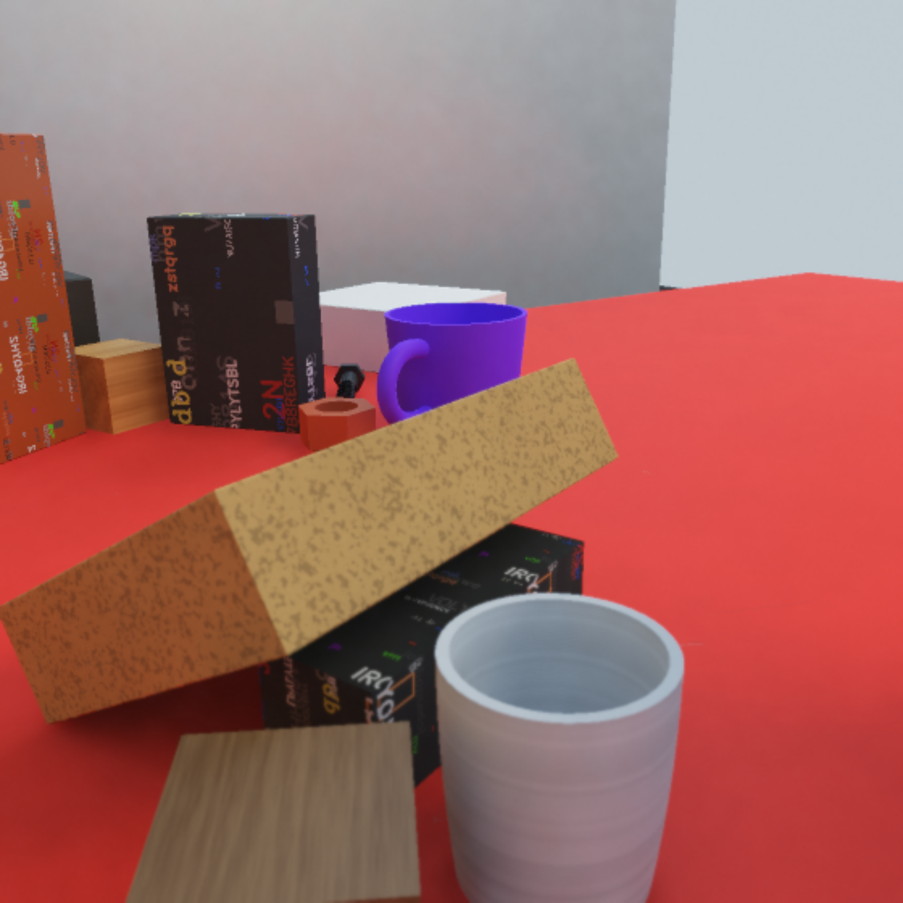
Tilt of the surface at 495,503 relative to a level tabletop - 61°
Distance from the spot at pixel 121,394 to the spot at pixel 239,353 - 3.0 in
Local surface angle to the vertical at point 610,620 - 1°
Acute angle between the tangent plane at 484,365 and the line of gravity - 6°
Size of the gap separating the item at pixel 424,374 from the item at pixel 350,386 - 1.3 in
